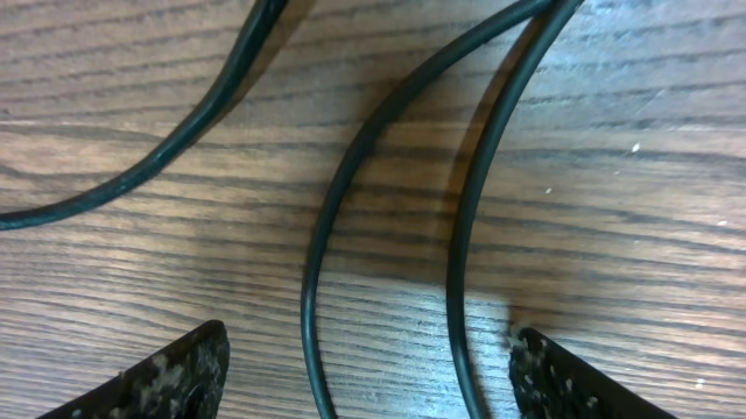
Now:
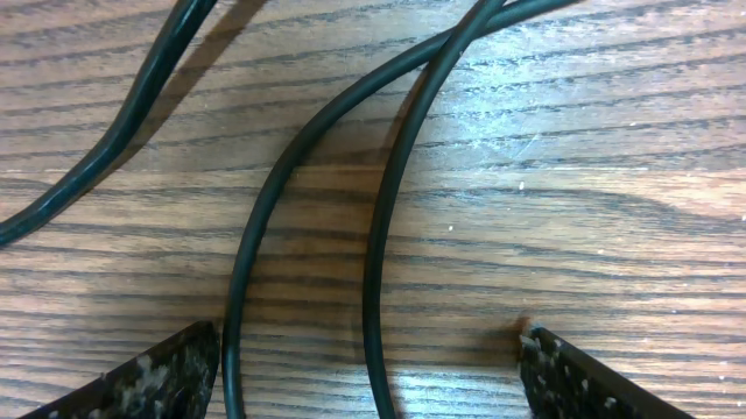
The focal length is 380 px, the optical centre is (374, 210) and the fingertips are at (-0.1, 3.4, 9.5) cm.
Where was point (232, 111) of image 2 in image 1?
[326, 65]
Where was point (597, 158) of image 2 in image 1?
[736, 118]
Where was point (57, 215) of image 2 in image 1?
[168, 166]
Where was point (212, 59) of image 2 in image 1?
[307, 9]
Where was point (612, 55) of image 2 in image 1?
out of view
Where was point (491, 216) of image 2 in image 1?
[596, 180]
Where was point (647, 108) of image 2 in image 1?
out of view
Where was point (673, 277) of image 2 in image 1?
out of view
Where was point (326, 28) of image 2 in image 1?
out of view
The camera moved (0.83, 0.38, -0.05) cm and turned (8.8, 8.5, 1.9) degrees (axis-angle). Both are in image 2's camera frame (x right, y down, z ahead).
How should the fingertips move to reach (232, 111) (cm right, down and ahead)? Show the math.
Same point in image 1: (326, 65)
Lens distortion: small
Corrected for the turn = (326, 65) rotated by (-8.8, -8.5, -1.9) degrees = (267, 128)
Parallax in x = 267 − 232 = 35 px
Pixels from centre = 267 − 374 = -107 px
Depth = (focal length × move right − pixels from centre × move ahead) ÷ parallax = (380 × 0.83 − (-107) × (-0.05)) ÷ 35 = (315.4 − 5.35) ÷ 35 = 310.05 ÷ 35 = 8.9 cm
Right of the camera = (x − centre x) × depth ÷ focal length = (232 − 374) × 8.9 ÷ 380 = -3.3 cm
Down from the camera = (y − centre y) × depth ÷ focal length = (111 − 210) × 8.9 ÷ 380 = -2.3 cm
From the fingertips = (right, down, depth) − fingertips = (-3.3, -2.3, 8.9) − (-0.1, 3.4, 9.5) = (-3.2, -5.7, -0.6) cm
Is that point where the fingertips would close? no
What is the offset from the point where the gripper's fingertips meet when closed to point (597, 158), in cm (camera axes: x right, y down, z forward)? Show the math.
Same point in image 1: (736, 118)
Lens distortion: small
Corrected for the turn = (736, 118) rotated by (-8.8, -8.5, -1.9) degrees = (632, 176)
Parallax in x = 632 − 597 = 35 px
Pixels from centre = 632 − 374 = 258 px
Depth = (focal length × move right − pixels from centre × move ahead) ÷ parallax = (380 × 0.83 − 258 × (-0.05)) ÷ 35 = (315.4 − (-12.9)) ÷ 35 = 328.3 ÷ 35 = 9.4 cm
Right of the camera = (x − centre x) × depth ÷ focal length = (597 − 374) × 9.4 ÷ 380 = 5.5 cm
Down from the camera = (y − centre y) × depth ÷ focal length = (158 − 210) × 9.4 ÷ 380 = -1.3 cm
From the fingertips = (right, down, depth) − fingertips = (5.5, -1.3, 9.4) − (-0.1, 3.4, 9.5) = (5.6, -4.7, -0.1) cm
Is that point where the fingertips would close? no
